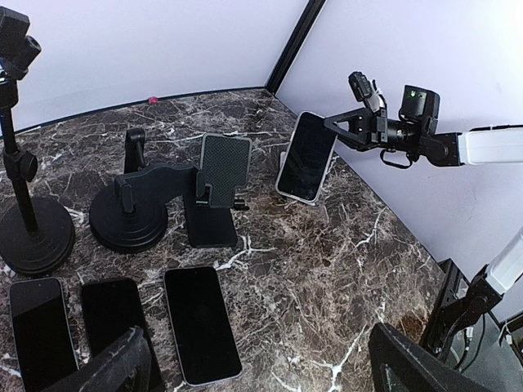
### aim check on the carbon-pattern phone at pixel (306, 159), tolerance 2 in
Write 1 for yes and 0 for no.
0

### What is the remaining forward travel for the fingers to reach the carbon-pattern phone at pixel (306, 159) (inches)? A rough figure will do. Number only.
15

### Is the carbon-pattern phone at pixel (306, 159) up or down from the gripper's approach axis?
down

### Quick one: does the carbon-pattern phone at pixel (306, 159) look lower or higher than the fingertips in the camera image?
higher

